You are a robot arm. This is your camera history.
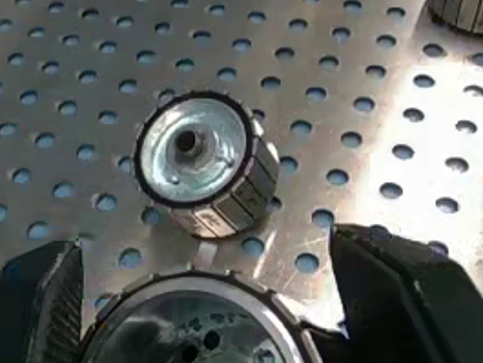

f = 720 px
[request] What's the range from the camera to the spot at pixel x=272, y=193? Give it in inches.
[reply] 8.7
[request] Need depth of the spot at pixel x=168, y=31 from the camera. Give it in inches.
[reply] 10.5
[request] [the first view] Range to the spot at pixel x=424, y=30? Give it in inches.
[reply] 10.4
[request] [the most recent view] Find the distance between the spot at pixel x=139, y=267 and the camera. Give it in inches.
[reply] 8.2
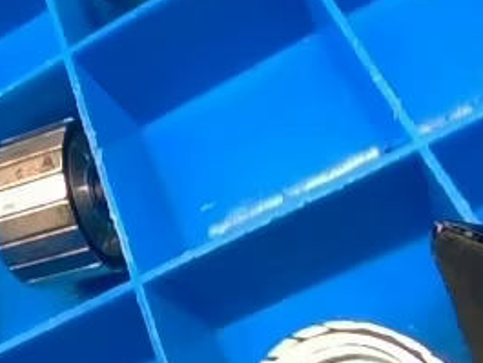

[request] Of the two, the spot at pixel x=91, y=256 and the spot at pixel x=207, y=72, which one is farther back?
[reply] spot at pixel x=207, y=72
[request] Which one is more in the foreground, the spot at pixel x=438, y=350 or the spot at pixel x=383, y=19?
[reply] spot at pixel x=438, y=350
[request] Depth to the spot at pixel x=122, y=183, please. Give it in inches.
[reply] 5.6
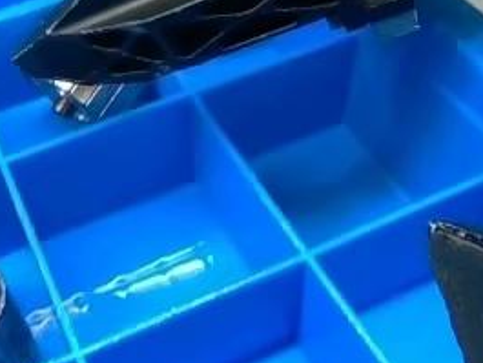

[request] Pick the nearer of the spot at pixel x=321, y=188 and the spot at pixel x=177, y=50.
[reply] spot at pixel x=177, y=50
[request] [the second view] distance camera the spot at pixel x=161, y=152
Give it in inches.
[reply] 6.8
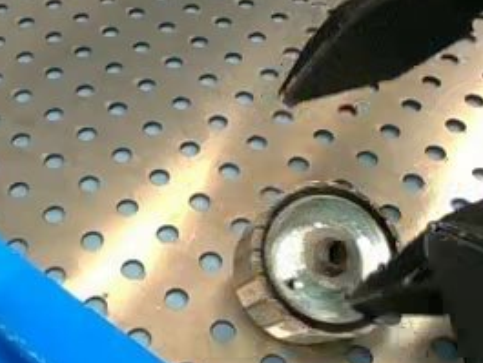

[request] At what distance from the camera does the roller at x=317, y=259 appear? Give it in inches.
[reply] 7.1
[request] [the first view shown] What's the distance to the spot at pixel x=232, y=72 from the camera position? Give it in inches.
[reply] 10.0
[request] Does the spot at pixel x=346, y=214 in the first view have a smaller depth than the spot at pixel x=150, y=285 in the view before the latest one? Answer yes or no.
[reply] No.
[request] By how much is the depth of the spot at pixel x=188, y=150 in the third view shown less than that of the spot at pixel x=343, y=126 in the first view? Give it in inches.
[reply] 1.5
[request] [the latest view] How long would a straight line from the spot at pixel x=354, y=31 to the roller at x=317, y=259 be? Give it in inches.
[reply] 2.5
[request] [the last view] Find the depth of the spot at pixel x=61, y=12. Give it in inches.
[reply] 10.8
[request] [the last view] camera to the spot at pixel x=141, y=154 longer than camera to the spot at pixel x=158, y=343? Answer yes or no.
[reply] Yes.
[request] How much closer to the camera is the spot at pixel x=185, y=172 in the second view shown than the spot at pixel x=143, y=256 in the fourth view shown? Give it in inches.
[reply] 1.1
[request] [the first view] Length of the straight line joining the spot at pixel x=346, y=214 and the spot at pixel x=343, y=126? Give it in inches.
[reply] 1.3
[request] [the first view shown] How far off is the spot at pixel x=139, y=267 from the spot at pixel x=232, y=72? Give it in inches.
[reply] 3.2
